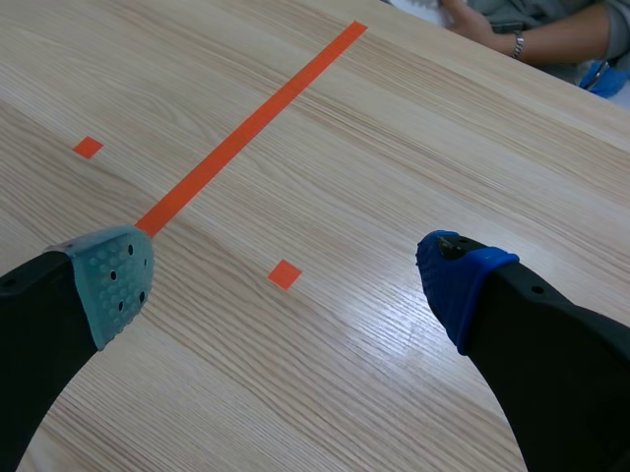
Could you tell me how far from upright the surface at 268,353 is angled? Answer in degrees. ~90 degrees
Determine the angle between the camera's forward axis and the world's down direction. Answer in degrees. ~29 degrees
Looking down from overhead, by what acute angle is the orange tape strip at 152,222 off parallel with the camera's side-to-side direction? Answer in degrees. ~57 degrees
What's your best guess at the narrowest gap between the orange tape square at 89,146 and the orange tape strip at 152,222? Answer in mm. ~83 mm
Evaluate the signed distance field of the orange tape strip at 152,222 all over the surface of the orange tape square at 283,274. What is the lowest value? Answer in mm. ~97 mm
